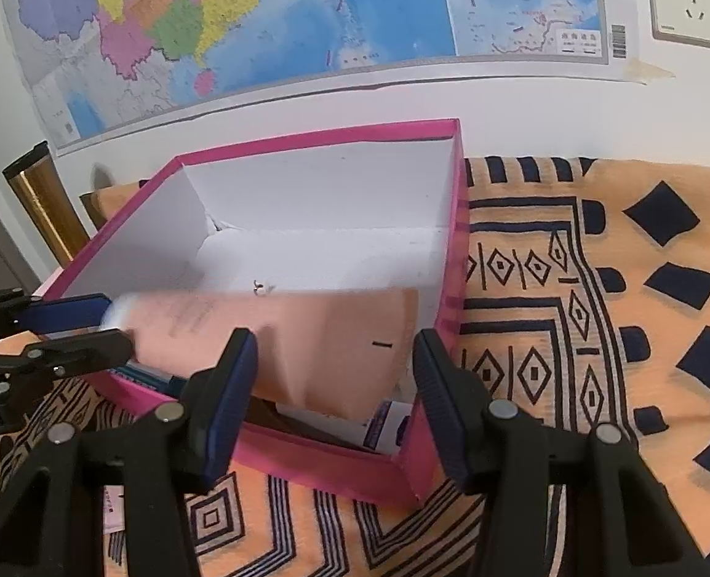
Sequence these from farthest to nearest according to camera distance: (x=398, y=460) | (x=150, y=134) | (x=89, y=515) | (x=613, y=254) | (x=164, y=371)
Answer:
1. (x=150, y=134)
2. (x=613, y=254)
3. (x=164, y=371)
4. (x=398, y=460)
5. (x=89, y=515)

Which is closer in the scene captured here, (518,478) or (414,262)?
(518,478)

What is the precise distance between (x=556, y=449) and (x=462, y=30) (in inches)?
11.72

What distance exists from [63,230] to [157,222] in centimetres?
24.3

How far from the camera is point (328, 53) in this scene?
0.293 m

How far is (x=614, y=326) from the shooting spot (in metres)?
0.224

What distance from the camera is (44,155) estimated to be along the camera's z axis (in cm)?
36.8

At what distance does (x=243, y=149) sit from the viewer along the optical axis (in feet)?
1.064

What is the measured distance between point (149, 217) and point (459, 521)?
35.9 centimetres

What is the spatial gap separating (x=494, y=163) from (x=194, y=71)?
0.334 metres

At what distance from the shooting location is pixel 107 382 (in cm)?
18.2

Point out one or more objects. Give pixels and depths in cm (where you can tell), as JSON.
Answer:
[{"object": "pink tube", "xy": [322, 342], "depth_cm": 12.5}, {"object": "orange patterned cloth", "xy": [655, 325]}]

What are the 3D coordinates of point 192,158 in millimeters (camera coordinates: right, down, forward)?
(-167, -132, 348)

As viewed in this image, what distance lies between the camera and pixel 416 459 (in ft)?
0.441

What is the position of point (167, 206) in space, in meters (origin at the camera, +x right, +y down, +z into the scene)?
(-0.192, -0.080, 0.348)

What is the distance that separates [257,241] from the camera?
0.386 meters

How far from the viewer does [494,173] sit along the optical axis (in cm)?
29.1

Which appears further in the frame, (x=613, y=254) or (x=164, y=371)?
(x=613, y=254)
